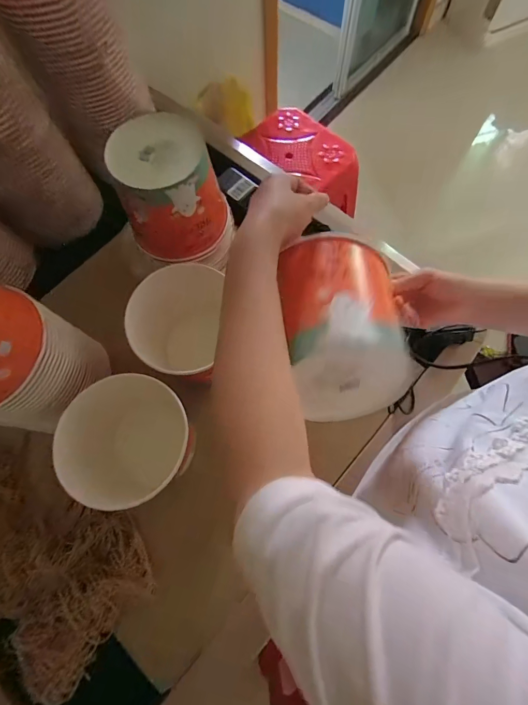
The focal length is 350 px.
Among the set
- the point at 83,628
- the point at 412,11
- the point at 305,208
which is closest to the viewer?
the point at 305,208

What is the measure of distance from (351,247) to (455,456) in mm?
209

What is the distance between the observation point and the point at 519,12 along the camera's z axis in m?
1.800

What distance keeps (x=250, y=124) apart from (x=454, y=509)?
1.240 meters

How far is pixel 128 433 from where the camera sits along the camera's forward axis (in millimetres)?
471

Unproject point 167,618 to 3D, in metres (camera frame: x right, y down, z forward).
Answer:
(-0.132, 0.363, 0.483)

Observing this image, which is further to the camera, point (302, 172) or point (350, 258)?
point (302, 172)

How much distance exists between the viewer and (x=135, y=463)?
18.11 inches

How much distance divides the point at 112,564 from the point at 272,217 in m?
0.504

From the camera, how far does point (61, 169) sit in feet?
1.906

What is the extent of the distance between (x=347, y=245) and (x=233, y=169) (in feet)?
1.428

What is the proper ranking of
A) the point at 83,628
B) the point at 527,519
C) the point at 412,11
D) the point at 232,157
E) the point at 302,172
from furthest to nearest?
the point at 412,11, the point at 302,172, the point at 232,157, the point at 83,628, the point at 527,519

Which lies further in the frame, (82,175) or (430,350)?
(82,175)

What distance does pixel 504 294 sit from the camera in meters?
0.408

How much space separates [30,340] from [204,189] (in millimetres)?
294

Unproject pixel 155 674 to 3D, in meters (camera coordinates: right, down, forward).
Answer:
(-0.144, 0.428, 0.470)

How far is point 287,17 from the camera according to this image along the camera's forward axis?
206.3cm

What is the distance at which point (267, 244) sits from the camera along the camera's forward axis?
1.044ft

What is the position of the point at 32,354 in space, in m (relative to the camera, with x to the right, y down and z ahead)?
(-0.266, 0.002, 0.405)

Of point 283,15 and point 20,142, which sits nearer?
point 20,142

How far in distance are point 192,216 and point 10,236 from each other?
359 millimetres

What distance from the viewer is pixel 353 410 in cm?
37.2

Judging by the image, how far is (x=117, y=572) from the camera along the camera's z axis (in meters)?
0.493
